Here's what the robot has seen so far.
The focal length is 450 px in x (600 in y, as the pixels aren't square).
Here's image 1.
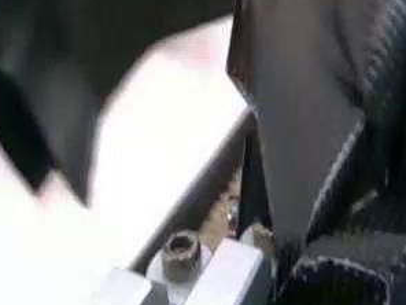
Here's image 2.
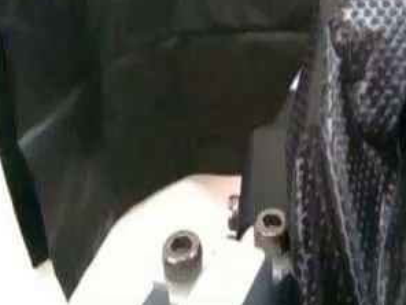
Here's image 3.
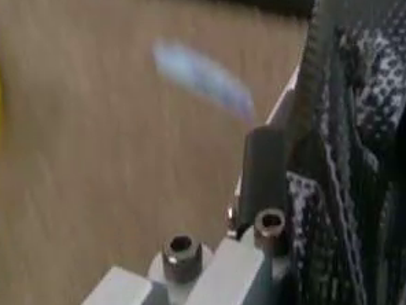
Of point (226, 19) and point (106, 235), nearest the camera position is point (106, 235).
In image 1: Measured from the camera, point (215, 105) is 0.53 m away.
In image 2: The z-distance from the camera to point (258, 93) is 0.41 m.
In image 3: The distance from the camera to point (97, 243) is 0.40 m.
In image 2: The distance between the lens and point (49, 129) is 0.34 m.
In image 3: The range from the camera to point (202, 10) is 0.49 m.
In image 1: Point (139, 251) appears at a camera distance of 0.50 m.
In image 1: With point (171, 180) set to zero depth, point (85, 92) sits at -0.16 m.
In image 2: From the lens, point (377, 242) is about 0.08 m away.
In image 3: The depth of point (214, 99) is 0.46 m.
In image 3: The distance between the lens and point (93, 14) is 0.46 m.
